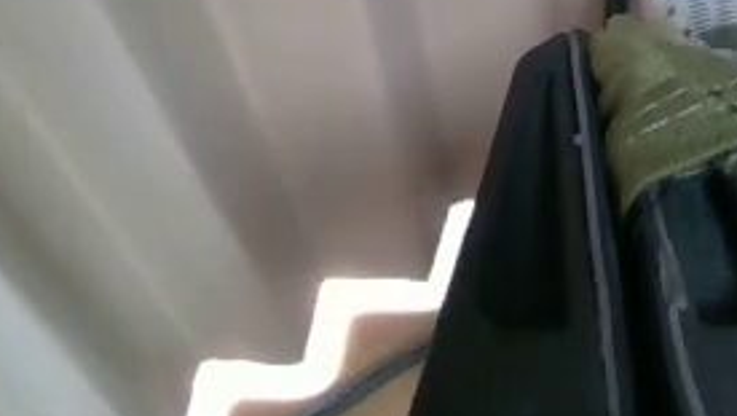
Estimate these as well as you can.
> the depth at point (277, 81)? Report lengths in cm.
about 81.2 cm
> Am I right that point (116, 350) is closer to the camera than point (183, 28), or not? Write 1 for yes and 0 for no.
0
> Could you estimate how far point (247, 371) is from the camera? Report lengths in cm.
about 108.7 cm
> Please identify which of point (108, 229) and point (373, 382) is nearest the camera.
point (108, 229)
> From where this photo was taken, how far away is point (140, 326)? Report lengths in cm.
about 94.5 cm
